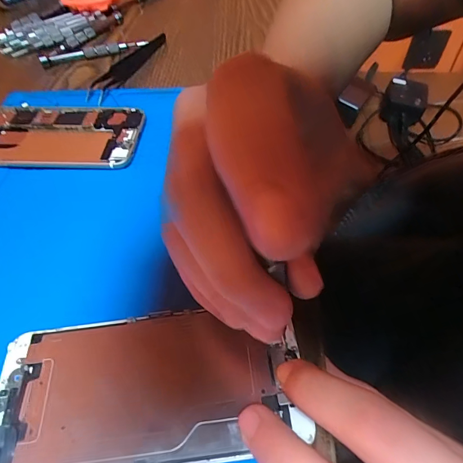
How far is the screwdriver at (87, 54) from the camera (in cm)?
34.5
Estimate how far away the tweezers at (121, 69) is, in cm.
33.0
